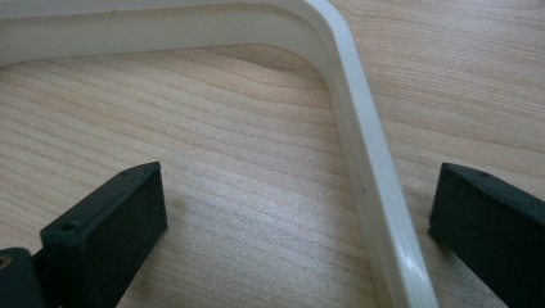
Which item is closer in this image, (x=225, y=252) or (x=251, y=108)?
(x=225, y=252)

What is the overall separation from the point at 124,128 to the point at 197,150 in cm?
3.4

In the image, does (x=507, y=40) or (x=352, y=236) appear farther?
(x=507, y=40)

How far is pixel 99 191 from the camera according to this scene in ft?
0.22

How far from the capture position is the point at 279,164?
0.354 ft

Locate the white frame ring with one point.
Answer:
(366,159)

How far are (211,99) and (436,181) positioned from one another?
0.316 feet

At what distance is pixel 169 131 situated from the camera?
0.12 m

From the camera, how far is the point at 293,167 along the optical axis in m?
0.11

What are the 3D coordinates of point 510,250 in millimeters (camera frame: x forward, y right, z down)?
(61, 53, 21)

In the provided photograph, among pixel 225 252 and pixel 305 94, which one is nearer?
pixel 225 252

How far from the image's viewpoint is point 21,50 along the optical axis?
0.13 m

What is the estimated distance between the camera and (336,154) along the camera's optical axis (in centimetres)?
11.0

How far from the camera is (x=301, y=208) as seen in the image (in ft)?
0.33

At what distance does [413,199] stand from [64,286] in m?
0.10

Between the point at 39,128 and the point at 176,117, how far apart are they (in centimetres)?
5.8

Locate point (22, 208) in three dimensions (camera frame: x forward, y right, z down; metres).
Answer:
(0.101, -0.091, 0.020)

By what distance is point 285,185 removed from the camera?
104 millimetres
